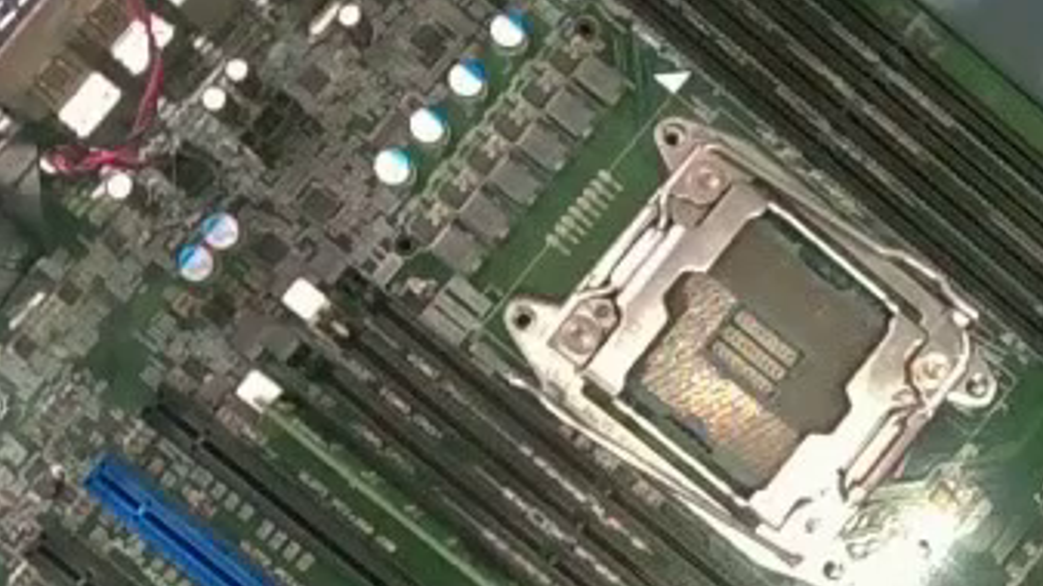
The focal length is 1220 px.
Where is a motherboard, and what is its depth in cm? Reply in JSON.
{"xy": [590, 350], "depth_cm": 28.2}
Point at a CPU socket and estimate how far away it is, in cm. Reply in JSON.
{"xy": [763, 356], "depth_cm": 28.8}
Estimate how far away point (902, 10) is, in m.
0.295
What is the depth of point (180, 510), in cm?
27.5
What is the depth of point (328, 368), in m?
0.277
